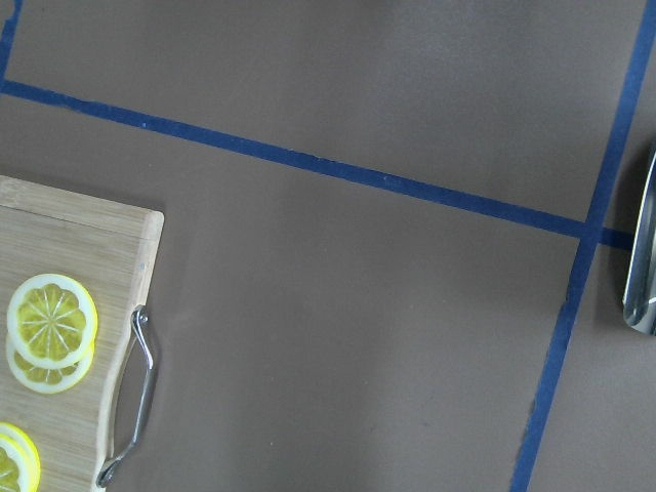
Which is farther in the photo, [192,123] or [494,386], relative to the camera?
[192,123]

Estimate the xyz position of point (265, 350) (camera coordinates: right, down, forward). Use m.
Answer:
(-0.041, 0.068, 0.304)

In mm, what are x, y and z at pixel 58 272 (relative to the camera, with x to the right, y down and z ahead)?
(-171, 18, 299)

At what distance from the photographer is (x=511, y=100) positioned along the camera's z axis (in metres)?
0.288

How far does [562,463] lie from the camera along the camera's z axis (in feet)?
0.933

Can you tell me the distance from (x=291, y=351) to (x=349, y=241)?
0.259 feet

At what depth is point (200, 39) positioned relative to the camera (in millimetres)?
310

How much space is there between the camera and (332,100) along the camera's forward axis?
0.300 meters

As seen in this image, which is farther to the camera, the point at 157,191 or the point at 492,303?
the point at 157,191

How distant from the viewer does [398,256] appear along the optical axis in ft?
0.969

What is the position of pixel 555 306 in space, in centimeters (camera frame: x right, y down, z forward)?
(13.6, 3.8, 28.5)

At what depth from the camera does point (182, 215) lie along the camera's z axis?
310 mm

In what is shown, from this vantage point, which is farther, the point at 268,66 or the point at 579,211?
the point at 268,66

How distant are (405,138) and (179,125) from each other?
0.147m

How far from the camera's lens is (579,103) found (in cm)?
28.4

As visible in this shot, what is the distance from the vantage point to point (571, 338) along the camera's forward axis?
28.4 cm

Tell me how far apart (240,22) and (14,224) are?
0.195 metres

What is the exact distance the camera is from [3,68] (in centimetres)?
32.5

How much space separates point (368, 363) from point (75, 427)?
190 mm

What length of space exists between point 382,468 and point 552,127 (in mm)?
234

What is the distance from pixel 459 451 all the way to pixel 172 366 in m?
0.190
